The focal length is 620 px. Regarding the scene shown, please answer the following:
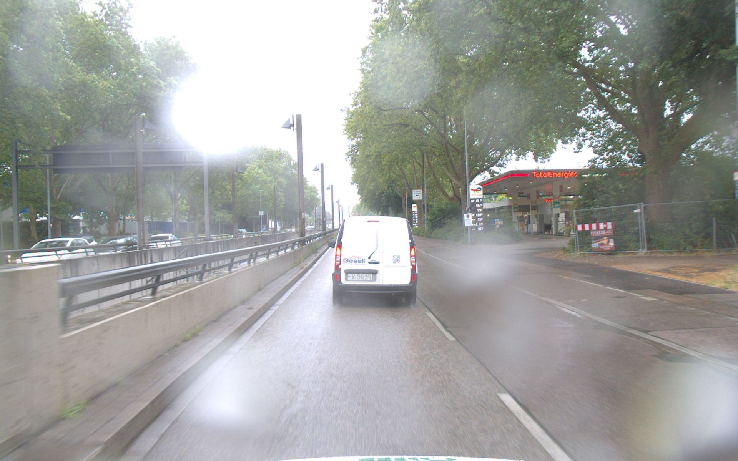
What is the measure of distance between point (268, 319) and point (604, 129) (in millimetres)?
36286

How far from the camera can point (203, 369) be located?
6.45 metres

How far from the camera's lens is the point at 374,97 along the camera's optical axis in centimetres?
4596

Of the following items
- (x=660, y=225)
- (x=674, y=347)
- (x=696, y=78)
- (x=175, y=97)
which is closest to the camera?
(x=674, y=347)

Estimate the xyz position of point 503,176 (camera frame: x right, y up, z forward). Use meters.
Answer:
(12.11, 4.54, 58.41)

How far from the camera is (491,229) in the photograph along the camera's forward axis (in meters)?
50.1

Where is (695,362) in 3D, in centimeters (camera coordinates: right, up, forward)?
(388, -157, 751)

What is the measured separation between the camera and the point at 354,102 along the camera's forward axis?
50084 millimetres

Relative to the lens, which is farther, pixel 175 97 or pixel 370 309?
pixel 175 97

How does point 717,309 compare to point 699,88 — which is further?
point 699,88

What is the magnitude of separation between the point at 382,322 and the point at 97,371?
7212 mm

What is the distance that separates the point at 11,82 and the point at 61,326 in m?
36.1

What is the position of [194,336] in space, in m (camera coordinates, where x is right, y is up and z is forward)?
(-2.33, -1.35, 8.04)

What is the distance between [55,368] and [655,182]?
1043 inches

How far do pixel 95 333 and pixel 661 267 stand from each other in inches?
707

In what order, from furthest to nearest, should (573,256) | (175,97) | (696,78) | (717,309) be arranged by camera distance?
(175,97)
(573,256)
(696,78)
(717,309)

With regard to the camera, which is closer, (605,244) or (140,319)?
(140,319)

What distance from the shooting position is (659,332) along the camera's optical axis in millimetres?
9675

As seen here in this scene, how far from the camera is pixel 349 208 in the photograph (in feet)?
39.4

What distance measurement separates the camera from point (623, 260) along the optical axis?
72.7 feet

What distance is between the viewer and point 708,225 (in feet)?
85.4

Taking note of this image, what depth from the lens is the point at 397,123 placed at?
187ft

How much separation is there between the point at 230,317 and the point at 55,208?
1792 inches
